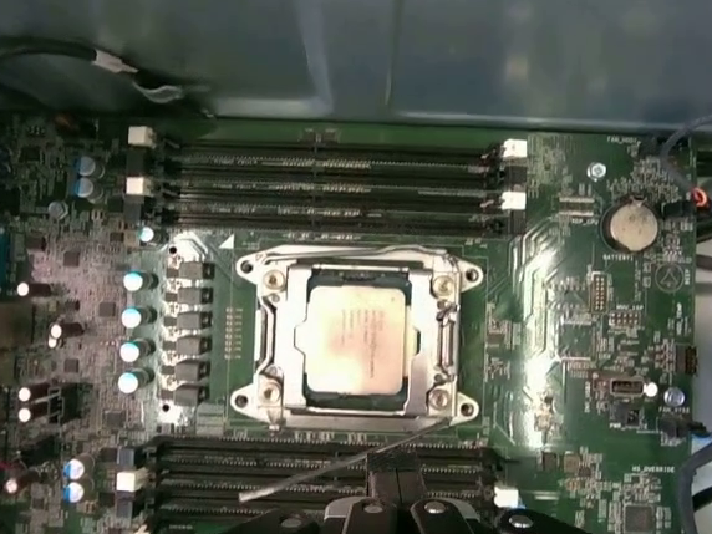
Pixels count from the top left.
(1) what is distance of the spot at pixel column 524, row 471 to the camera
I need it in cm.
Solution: 20.2
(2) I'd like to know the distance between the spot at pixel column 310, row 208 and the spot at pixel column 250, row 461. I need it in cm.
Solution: 10.7
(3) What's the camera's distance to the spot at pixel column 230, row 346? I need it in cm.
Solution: 20.6
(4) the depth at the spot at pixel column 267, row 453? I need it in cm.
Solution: 20.2
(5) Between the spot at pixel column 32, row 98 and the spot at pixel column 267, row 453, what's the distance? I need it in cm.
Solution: 16.3
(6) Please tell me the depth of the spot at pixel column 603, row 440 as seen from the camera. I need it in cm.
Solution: 20.3
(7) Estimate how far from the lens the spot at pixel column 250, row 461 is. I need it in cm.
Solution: 20.2
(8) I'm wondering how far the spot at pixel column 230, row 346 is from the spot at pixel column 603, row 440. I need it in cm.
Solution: 16.1
